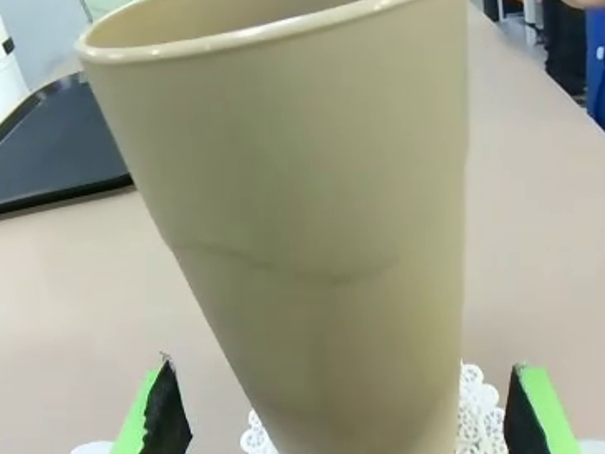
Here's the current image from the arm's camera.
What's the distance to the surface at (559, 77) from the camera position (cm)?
228

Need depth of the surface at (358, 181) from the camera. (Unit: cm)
11

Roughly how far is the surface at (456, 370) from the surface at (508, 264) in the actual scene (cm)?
12

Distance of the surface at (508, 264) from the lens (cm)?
27

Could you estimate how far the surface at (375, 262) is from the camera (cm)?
12

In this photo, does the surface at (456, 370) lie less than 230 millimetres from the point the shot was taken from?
yep

